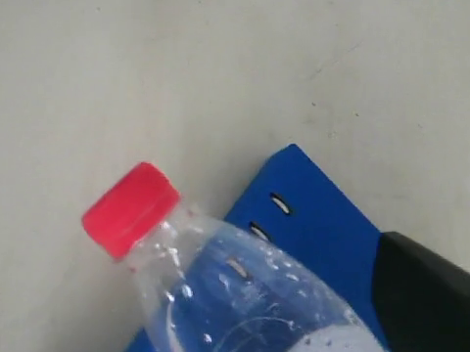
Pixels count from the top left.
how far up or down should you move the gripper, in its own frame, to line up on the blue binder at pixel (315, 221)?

Shift 4.6 cm down.

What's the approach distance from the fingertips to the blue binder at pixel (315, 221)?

10.3 cm forward.

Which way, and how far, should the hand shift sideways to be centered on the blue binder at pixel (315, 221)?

6.4 cm right or so.

